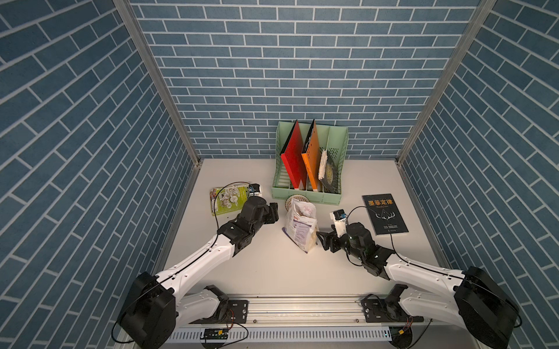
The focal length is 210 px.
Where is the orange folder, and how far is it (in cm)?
(312, 158), 93.5 cm
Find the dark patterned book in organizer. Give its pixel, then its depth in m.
(331, 181), 1.016 m
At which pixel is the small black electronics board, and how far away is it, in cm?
(219, 333), 72.8 cm
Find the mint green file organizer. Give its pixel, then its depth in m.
(334, 138), 1.050 m
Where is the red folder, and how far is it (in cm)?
(293, 158), 87.6 cm
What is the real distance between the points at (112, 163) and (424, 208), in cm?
131.2
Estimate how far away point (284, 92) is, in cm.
95.2
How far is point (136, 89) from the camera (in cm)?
78.6
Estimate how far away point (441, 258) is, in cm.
93.4
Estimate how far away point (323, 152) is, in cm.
95.2
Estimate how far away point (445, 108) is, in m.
0.928
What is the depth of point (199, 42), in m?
0.803
